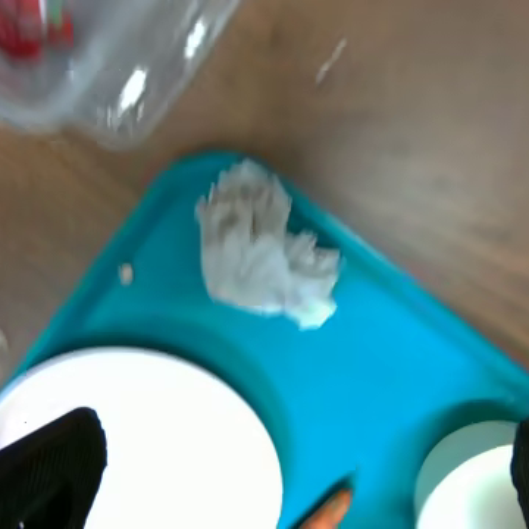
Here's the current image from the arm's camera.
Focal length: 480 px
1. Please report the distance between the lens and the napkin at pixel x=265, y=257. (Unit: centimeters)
24.9
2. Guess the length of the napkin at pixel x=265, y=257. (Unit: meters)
0.102
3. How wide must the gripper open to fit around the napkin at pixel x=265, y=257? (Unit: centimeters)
5.4
